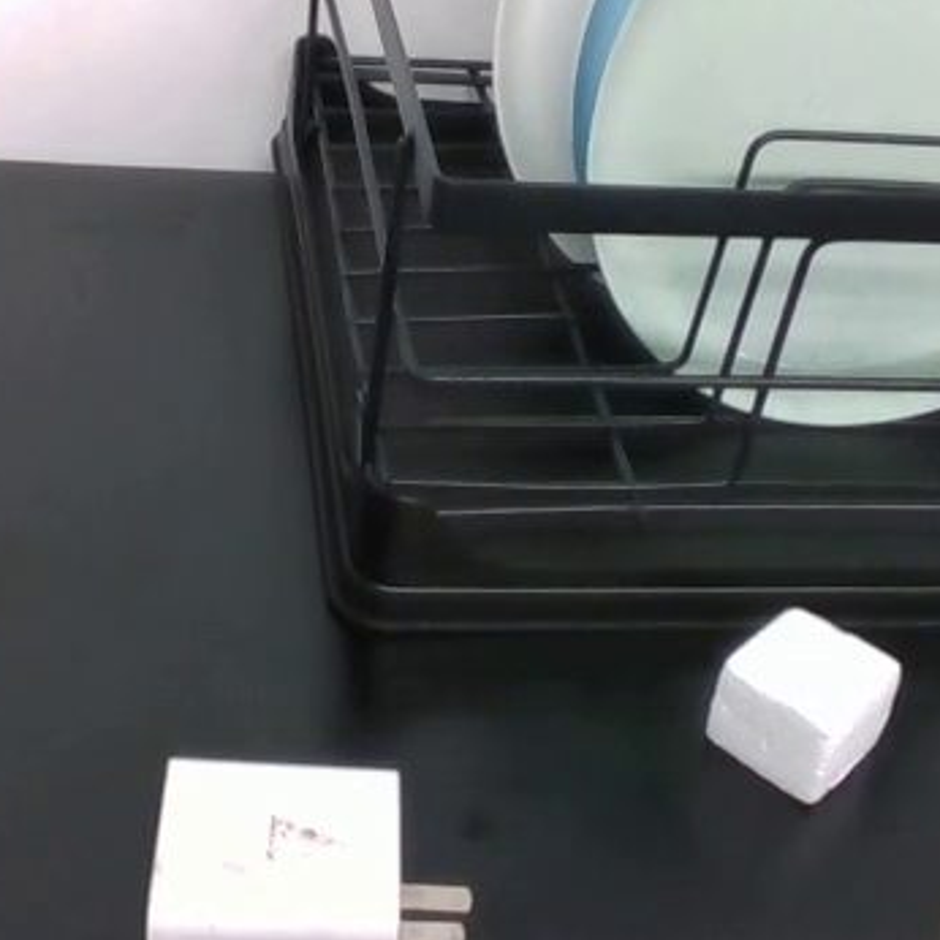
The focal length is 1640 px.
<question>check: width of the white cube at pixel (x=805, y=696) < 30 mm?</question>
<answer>no</answer>
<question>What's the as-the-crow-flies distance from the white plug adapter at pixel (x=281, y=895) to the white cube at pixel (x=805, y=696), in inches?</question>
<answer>It's about 6 in.</answer>
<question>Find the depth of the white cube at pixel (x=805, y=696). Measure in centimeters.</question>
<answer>The camera is 41 cm from the white cube at pixel (x=805, y=696).</answer>
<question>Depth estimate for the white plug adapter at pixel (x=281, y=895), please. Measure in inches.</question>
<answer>The camera is 13 in from the white plug adapter at pixel (x=281, y=895).</answer>
